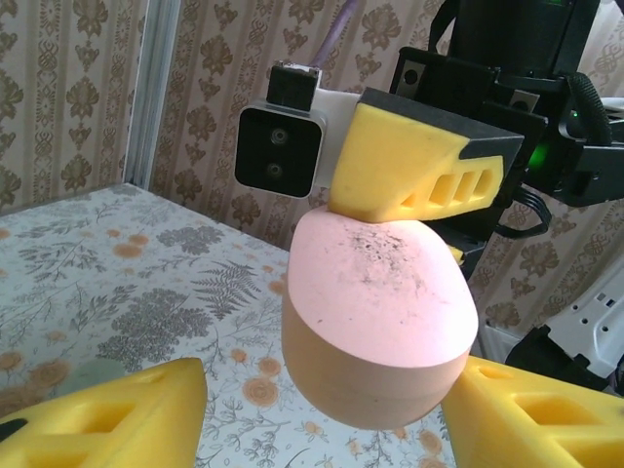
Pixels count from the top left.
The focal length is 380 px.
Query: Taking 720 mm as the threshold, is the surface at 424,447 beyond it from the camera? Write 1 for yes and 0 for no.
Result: 0
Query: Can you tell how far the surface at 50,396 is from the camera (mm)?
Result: 332 mm
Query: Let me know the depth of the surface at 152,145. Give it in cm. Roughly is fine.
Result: 81 cm
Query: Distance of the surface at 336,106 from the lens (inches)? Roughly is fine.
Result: 8 in
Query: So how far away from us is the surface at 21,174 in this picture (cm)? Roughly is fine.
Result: 59 cm
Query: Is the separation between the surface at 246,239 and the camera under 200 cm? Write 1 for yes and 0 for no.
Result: 1
